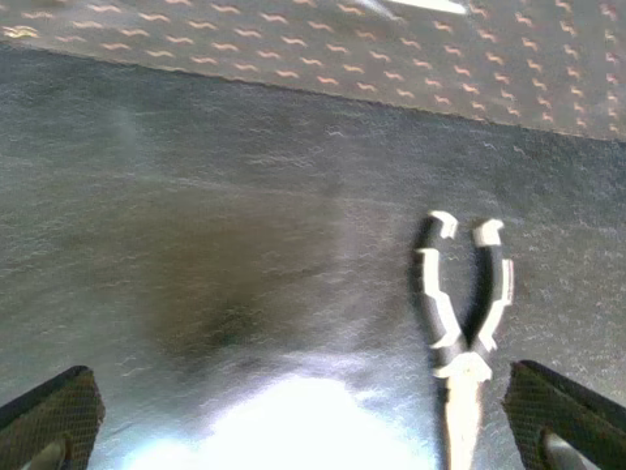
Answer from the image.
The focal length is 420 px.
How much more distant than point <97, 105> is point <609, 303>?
0.040 metres

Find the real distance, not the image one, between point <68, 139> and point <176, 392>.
0.159 metres

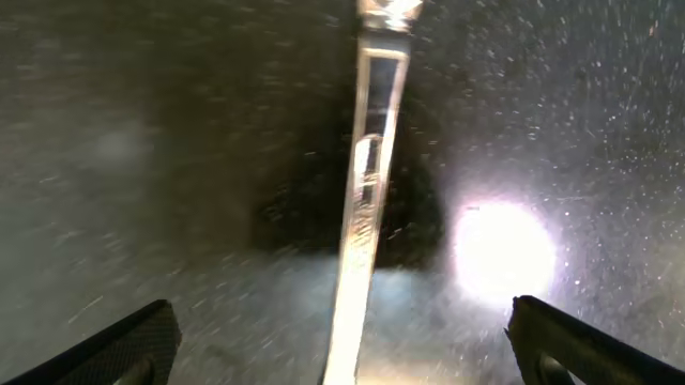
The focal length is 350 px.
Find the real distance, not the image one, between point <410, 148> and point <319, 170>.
0.034 metres

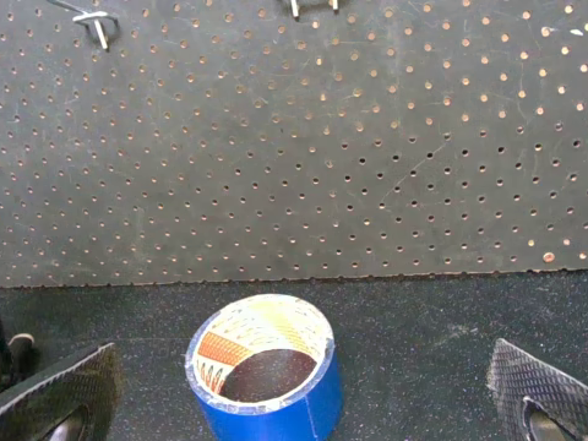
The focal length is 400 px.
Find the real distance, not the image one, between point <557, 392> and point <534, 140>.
0.257 metres

